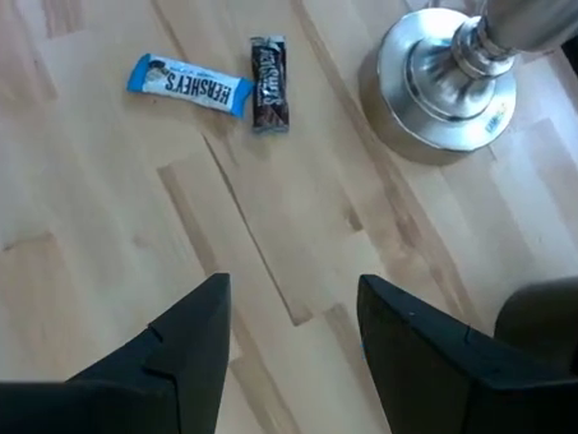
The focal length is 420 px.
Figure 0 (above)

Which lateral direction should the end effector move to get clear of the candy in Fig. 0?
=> Right
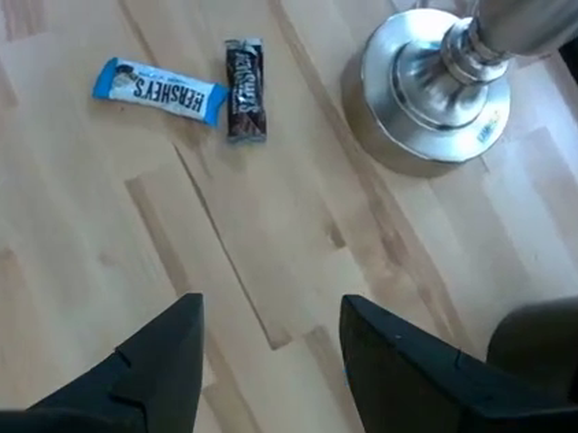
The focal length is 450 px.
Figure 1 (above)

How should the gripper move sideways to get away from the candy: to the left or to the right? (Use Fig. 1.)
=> Right
